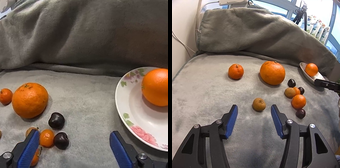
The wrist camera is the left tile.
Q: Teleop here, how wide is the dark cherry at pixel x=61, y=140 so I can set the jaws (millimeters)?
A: 25
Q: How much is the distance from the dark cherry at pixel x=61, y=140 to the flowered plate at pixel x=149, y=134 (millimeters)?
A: 130
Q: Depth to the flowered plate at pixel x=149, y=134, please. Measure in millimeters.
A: 141
